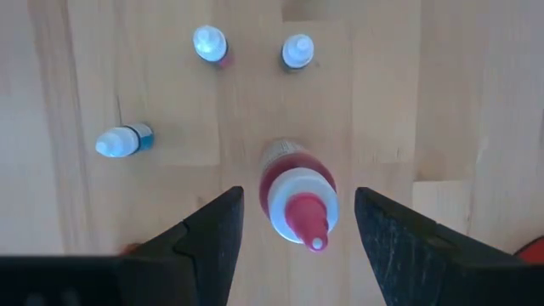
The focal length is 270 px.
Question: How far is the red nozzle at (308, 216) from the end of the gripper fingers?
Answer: 0.7 inches.

